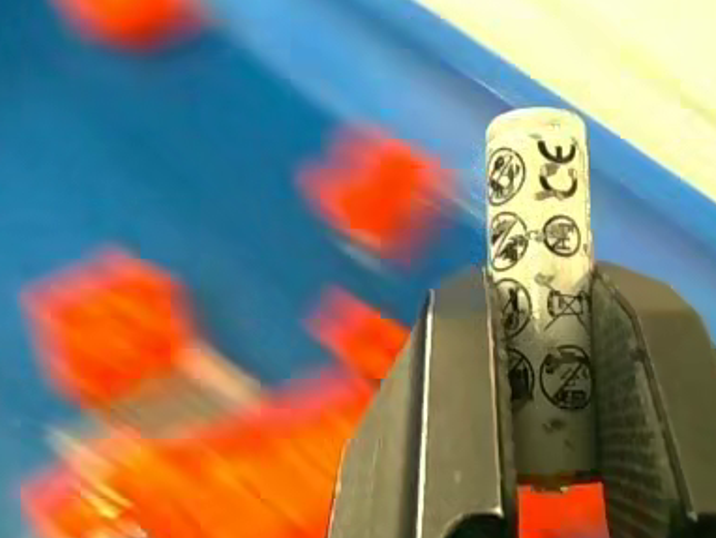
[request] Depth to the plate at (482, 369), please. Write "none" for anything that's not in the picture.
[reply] none
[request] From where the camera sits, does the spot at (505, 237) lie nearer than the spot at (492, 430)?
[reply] No
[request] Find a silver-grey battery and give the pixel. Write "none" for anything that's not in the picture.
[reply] (538, 291)
